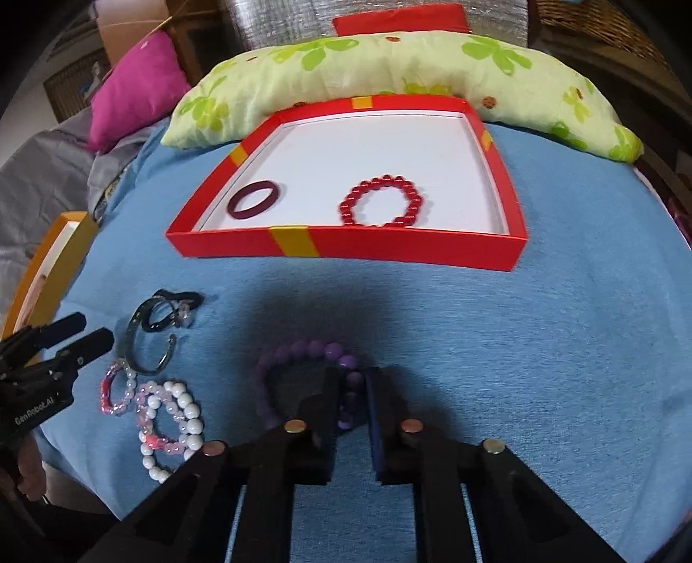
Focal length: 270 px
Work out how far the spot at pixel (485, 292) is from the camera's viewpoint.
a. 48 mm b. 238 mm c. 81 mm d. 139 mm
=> d.
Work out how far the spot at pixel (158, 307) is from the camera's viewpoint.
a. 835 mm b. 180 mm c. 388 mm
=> b.
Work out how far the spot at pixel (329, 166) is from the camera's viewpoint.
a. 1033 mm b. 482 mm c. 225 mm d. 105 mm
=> c.
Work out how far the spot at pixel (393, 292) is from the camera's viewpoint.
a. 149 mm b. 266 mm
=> a.
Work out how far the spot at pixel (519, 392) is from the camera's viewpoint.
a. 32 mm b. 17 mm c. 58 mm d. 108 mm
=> d.
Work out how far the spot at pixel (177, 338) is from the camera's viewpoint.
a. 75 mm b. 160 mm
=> b.
